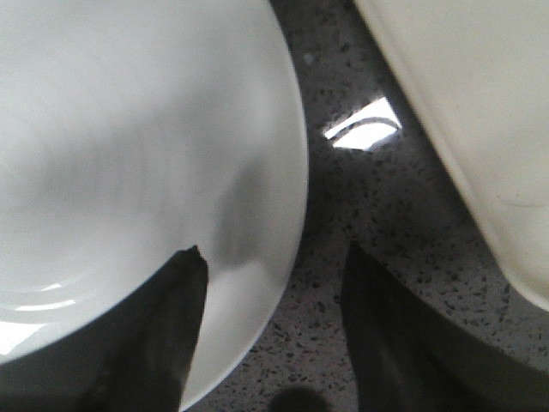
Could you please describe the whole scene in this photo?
A smooth, rounded white dish fills much of the left side, and part of a cream-coloured object with a raised rim is at the right. They rest on a dark, speckled, shiny surface that shows a bright reflection. Blurry black gripper parts are visible along the bottom.
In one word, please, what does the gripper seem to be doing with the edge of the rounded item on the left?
Grasping
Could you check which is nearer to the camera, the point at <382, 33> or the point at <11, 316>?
the point at <382, 33>
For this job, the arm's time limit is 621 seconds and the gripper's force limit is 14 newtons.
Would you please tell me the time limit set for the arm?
621 seconds
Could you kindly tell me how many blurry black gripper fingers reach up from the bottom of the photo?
Two fingers
